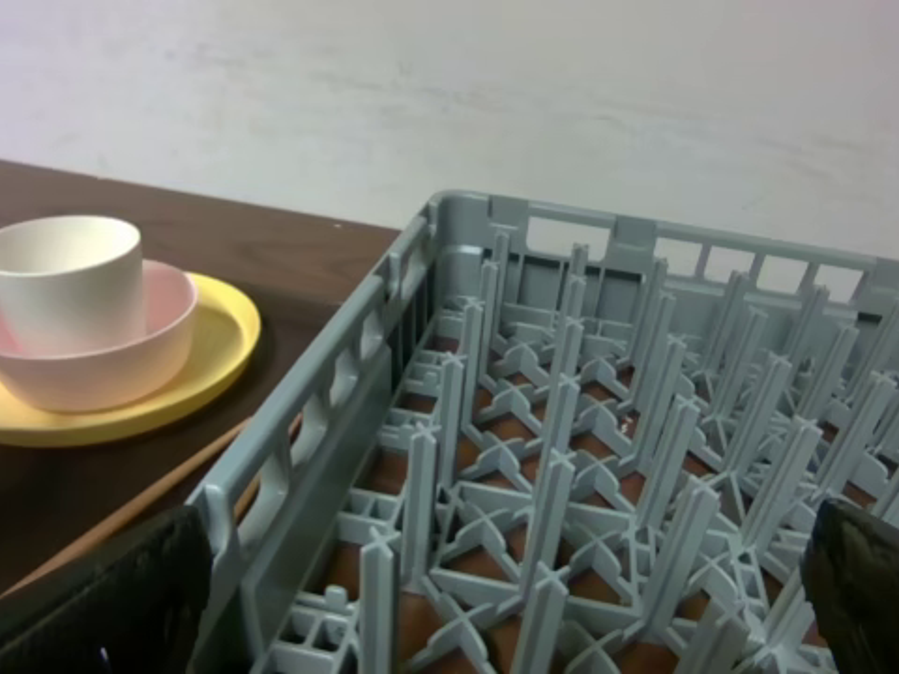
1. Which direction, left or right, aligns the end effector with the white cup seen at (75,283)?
Confirmed: left.
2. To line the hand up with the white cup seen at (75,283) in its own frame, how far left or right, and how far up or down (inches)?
Shift 8.3 in left and 1.2 in down.
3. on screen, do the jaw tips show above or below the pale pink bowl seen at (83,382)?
The jaw tips appear below the pale pink bowl seen at (83,382) in the picture.
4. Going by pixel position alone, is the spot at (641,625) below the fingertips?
Yes.
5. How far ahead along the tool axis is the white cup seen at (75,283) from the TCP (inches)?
That'd be 8.3 in.
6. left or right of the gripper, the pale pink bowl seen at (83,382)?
Left.
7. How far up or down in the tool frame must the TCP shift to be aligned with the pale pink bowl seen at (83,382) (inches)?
Move 3.4 in down.
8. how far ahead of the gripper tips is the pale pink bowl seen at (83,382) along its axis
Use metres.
That'd be 0.208 m.
